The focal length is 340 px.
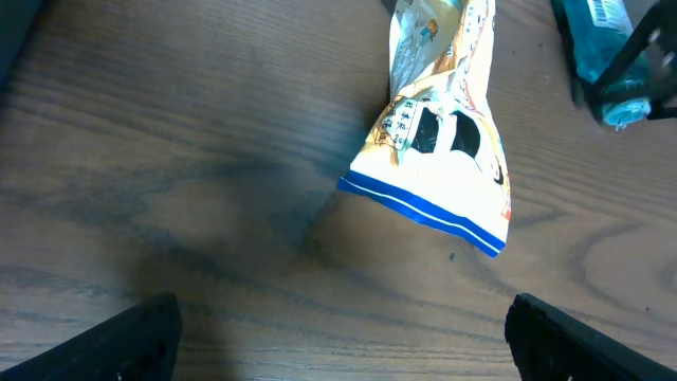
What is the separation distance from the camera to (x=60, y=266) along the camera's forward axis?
0.475 feet

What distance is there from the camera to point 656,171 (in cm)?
31.8

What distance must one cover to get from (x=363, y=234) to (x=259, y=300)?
2.63 inches

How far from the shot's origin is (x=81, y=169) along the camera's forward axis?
0.16 m

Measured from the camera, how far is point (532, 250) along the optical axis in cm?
24.0

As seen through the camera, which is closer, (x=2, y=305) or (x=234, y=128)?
(x=2, y=305)

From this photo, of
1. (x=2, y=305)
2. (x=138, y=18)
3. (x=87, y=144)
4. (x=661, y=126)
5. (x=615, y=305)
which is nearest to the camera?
(x=2, y=305)

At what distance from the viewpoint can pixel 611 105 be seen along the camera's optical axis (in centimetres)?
29.4

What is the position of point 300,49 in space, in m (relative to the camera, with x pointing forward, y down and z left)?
(0.221, -0.092, 0.026)

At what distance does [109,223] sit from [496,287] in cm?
22.1

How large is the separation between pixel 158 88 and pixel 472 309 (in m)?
0.22

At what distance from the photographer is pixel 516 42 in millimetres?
307

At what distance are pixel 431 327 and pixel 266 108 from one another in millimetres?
158

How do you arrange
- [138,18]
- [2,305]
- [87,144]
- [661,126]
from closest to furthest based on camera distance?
1. [2,305]
2. [87,144]
3. [138,18]
4. [661,126]

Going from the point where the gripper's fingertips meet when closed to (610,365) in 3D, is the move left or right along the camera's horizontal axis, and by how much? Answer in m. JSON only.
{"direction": "right", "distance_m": 0.048}

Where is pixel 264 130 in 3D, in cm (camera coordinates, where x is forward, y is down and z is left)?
(19.6, -3.4, 4.3)

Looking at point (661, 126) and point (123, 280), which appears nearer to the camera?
point (123, 280)

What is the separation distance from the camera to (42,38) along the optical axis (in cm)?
16.9

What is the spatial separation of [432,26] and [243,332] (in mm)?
193

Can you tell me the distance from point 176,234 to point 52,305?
2.11 inches

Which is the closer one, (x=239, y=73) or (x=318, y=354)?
(x=318, y=354)

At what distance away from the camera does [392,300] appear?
0.19 m

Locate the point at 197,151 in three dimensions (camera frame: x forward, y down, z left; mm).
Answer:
(179, -21, 75)

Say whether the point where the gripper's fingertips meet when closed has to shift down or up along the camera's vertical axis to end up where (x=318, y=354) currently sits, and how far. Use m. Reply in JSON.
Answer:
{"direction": "down", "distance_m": 0.048}

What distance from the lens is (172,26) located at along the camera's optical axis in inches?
7.68

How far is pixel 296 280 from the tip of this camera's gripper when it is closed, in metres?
0.09

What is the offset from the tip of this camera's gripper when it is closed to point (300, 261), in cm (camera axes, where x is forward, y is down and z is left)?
(8.6, 0.3, 2.0)
